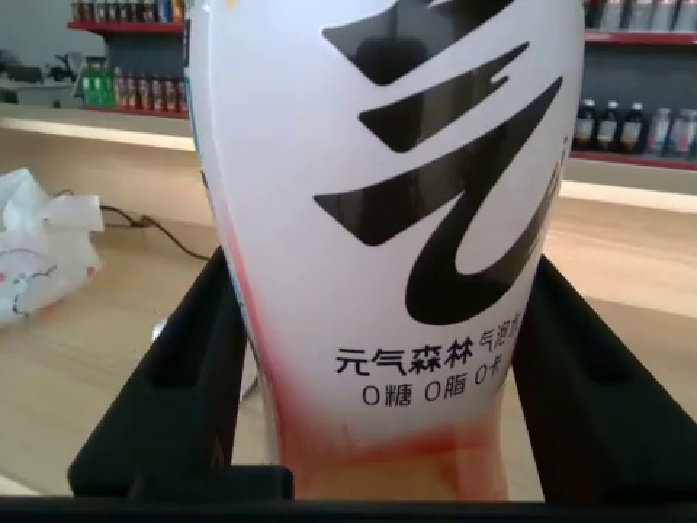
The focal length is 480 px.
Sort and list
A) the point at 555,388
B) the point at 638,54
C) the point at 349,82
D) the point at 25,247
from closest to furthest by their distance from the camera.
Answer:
the point at 349,82, the point at 555,388, the point at 25,247, the point at 638,54

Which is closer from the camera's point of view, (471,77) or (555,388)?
(471,77)

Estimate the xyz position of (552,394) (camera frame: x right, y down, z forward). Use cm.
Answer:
(3.8, 2.5, 8.9)

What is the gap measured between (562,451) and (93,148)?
0.81 m

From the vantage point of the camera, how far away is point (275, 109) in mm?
66

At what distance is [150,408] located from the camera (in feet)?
0.24

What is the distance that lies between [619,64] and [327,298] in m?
2.11

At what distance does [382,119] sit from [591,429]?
57mm

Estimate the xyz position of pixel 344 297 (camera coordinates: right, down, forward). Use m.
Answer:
(-0.001, 0.006, 0.078)

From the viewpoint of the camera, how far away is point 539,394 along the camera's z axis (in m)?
0.10

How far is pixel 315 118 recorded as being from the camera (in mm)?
65

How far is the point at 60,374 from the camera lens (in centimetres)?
36.4

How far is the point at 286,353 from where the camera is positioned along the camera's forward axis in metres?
0.09

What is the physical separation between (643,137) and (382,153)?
192.9cm

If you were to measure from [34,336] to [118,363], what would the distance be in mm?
96

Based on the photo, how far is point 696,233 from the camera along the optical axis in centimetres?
46.3

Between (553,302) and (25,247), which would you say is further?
(25,247)

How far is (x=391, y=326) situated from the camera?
3.16 inches

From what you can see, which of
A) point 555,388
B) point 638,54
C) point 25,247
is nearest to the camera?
point 555,388

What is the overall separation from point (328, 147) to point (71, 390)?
0.36 metres

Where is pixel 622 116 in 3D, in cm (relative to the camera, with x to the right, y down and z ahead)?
(95.2, -50.3, 165.6)

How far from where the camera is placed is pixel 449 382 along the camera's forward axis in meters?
0.09

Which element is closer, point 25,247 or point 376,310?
point 376,310
